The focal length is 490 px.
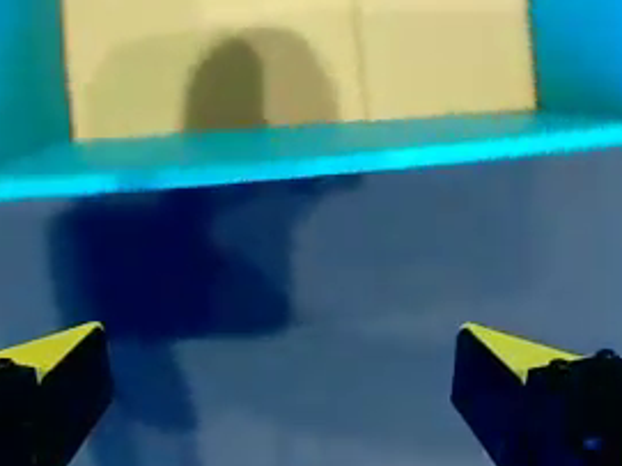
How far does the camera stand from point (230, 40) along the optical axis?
0.310m

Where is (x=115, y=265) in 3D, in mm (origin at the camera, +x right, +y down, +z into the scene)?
(-147, 28, 348)

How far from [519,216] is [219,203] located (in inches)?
9.62

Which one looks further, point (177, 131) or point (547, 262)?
point (547, 262)

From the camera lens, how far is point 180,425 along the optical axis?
0.397 meters

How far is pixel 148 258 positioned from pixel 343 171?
20.1 cm

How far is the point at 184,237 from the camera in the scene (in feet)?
1.145

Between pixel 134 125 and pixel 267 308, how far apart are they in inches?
6.68

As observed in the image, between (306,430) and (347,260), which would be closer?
(347,260)

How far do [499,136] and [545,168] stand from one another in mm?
181

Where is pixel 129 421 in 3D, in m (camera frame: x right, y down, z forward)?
(-0.156, 0.174, 0.391)

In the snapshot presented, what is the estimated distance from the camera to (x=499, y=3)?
328 millimetres

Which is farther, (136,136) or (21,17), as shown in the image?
(136,136)

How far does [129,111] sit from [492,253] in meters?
0.305

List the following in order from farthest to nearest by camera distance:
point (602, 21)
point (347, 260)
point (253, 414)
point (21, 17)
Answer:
point (253, 414) > point (347, 260) > point (602, 21) > point (21, 17)

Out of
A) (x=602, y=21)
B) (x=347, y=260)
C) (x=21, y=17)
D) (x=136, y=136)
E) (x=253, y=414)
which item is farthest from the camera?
(x=253, y=414)

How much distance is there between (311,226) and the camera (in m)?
0.359

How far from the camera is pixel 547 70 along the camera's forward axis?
329 millimetres

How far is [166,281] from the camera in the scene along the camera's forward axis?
1.170ft

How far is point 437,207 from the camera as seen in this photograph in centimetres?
36.9

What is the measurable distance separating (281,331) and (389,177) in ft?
0.479

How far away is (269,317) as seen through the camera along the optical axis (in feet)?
1.233

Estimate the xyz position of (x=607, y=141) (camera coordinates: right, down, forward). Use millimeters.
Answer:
(160, -42, 223)
